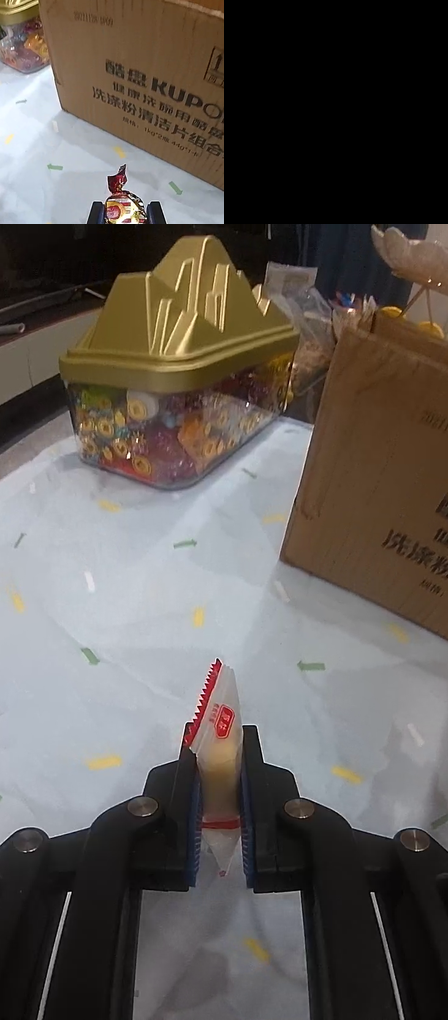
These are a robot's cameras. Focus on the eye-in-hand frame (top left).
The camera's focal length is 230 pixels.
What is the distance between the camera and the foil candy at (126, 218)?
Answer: 0.100 m
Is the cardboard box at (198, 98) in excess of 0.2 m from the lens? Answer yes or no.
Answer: no
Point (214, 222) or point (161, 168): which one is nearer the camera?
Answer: point (214, 222)
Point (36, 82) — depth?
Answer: 0.302 m
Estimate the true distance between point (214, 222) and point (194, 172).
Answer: 0.049 m
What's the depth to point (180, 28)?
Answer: 0.116 m
